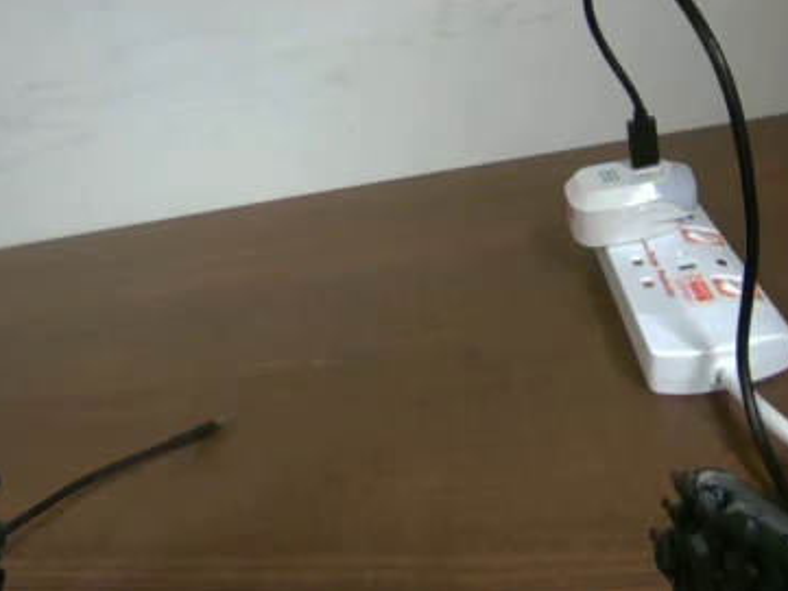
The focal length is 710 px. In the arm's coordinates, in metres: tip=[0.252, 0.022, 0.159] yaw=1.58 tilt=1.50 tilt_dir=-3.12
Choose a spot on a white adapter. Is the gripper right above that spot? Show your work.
White adapter: pixel (631, 201)
Spot straight below the gripper: below the picture
Error right in the picture ≈ 0.138 m
Error up in the picture ≈ 0.295 m
Picture right, in the arm's axes = (cos(yaw), sin(yaw)) = (cos(1.58), sin(1.58)) = (-0.009, 1.000)
Picture up, in the arm's axes = (-sin(yaw), cos(yaw)) = (-1.000, -0.009)
Move = error right * picture right + error up * picture up = 0.138 * (-0.009, 1.000) + 0.295 * (-1.000, -0.009) = (-0.296, 0.135) m
New position = tip + move = (0.252, 0.022) + (-0.296, 0.135) = (-0.044, 0.157) m
Distance to move = sqrt((-0.296)^2 + 0.135^2) = 0.325 m
Lined up (within 0.02 m)? 0.325 >= 0.02, so no
